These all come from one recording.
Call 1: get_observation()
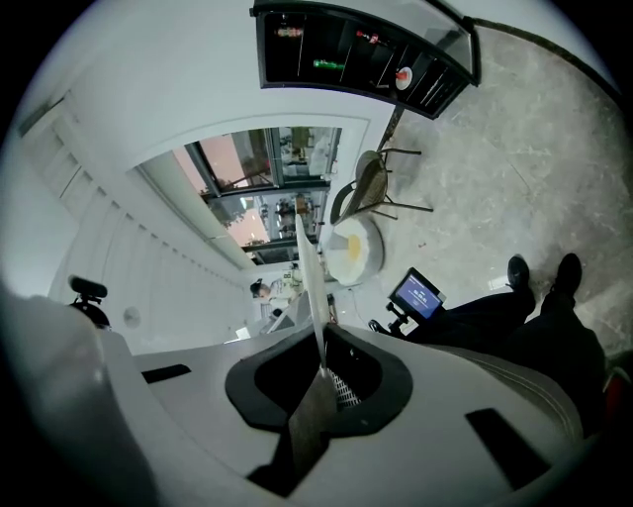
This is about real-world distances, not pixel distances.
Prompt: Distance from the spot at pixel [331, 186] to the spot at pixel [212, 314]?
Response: 3.31 m.

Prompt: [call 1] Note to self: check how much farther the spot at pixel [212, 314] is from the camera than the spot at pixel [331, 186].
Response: 0.69 m.

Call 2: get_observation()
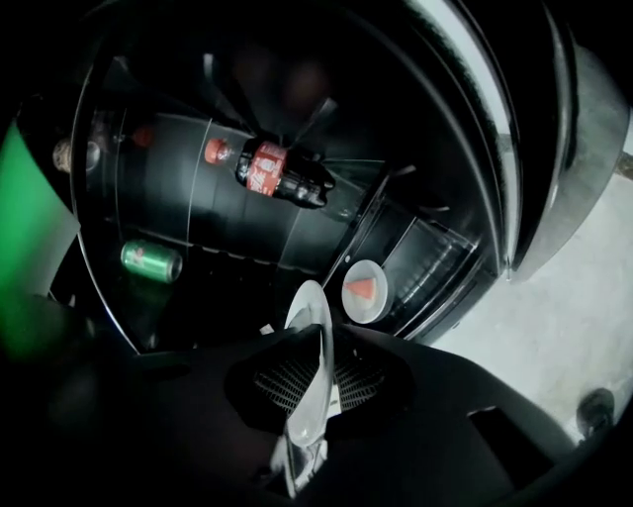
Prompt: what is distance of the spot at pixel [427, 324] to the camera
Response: 0.34 m.

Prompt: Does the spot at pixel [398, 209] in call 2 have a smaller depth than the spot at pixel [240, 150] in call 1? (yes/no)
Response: Yes.

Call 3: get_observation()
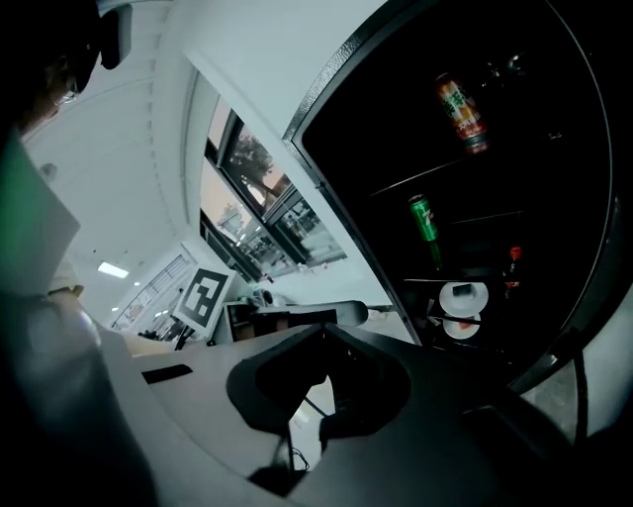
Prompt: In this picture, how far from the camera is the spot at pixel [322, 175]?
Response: 0.23 m.

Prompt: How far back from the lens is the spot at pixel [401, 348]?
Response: 0.06 m.

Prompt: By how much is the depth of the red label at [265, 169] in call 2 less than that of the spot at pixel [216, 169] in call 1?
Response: 1.20 m.

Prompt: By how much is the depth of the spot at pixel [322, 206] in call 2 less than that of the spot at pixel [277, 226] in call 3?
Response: 1.36 m.

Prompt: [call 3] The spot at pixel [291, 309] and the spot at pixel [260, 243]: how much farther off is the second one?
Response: 1.80 m.

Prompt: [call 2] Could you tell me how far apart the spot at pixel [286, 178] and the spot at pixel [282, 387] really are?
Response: 0.18 m.

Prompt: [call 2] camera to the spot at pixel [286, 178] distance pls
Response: 0.15 m.

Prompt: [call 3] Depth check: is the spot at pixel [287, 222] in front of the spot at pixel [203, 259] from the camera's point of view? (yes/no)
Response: Yes.

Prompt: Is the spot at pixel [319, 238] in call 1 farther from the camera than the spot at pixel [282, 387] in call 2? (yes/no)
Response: Yes.

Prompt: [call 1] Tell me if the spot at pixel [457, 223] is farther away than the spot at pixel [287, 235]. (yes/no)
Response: No.

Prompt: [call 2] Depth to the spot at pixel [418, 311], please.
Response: 0.22 m.

